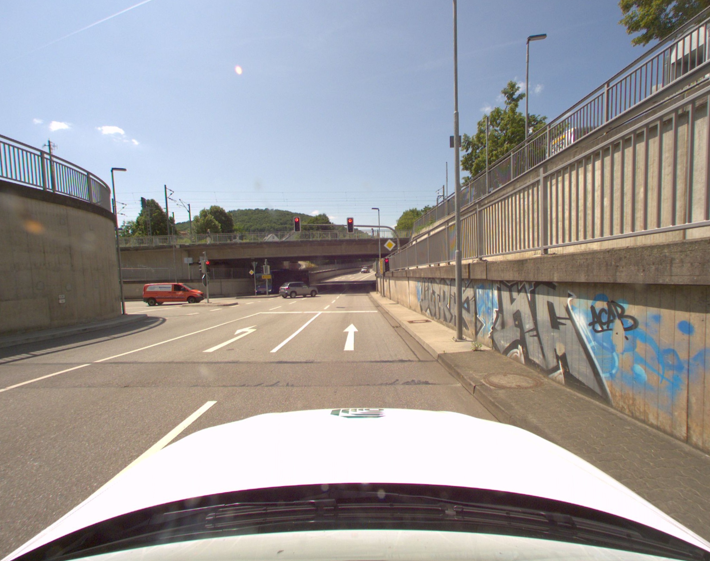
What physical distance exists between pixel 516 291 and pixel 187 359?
635 cm

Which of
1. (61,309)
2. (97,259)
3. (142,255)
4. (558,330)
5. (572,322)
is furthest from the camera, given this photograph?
(142,255)

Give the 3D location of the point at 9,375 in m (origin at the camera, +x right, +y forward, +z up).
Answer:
(-5.91, 5.53, -1.61)

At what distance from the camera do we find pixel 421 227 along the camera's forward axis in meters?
30.0

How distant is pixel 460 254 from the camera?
8461mm

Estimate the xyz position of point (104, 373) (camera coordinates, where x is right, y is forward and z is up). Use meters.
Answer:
(-4.33, 5.60, -1.59)

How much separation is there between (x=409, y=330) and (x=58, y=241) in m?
12.2

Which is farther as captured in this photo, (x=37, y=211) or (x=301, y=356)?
(x=37, y=211)

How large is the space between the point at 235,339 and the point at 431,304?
6540 millimetres

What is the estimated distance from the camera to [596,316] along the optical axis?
141 inches

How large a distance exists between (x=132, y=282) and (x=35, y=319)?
29.3 meters

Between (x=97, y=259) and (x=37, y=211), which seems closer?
(x=37, y=211)

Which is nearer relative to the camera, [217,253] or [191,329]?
[191,329]

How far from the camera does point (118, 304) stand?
51.1ft

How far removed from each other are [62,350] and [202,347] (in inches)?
128

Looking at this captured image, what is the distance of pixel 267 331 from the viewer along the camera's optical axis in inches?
411

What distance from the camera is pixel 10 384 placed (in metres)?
5.07

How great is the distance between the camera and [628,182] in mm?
3188

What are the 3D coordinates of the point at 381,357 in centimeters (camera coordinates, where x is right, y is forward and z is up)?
(54, 666, -156)

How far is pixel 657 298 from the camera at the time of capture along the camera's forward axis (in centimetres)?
285

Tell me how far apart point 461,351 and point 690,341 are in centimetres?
393

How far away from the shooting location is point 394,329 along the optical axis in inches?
418

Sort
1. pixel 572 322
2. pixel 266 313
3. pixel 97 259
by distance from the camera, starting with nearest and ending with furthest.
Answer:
pixel 572 322 < pixel 97 259 < pixel 266 313
